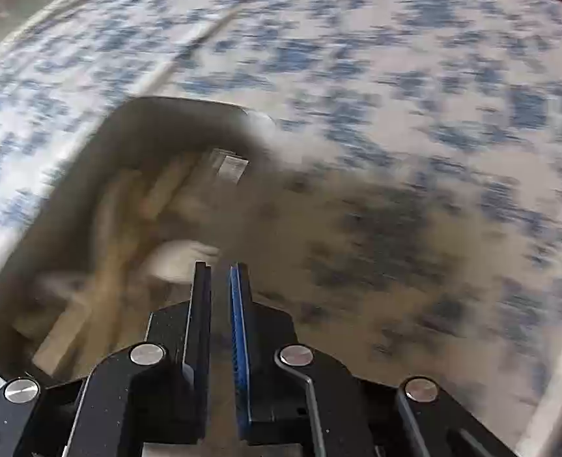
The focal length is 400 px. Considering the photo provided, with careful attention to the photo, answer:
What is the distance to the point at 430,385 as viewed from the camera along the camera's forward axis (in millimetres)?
77

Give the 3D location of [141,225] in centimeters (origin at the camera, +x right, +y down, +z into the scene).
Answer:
(-9.3, -0.1, 25.8)

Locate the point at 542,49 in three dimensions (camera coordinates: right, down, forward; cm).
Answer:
(30.6, -18.5, 35.1)

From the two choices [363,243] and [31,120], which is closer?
[363,243]

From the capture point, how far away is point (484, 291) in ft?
0.736

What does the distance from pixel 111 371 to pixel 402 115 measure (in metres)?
0.295

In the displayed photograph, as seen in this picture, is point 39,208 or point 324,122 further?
point 324,122

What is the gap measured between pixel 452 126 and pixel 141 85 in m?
0.293

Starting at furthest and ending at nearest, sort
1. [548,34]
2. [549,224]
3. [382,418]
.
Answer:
[548,34]
[549,224]
[382,418]

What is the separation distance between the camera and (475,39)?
364mm

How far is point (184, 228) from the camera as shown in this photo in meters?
0.263

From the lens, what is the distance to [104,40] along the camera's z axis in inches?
16.91

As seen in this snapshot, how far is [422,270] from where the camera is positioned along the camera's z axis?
0.237 metres

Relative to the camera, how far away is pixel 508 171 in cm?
26.9

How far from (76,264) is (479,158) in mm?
304

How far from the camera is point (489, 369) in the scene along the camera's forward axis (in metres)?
0.199

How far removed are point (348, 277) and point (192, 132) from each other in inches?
5.79

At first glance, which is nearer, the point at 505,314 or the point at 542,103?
the point at 505,314

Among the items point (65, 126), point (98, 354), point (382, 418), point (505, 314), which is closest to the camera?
point (382, 418)

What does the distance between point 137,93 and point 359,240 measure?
25.4 cm

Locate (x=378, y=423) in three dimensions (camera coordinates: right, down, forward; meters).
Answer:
(0.021, 0.041, 0.075)

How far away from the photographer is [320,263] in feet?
0.807

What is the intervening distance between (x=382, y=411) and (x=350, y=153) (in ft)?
0.770
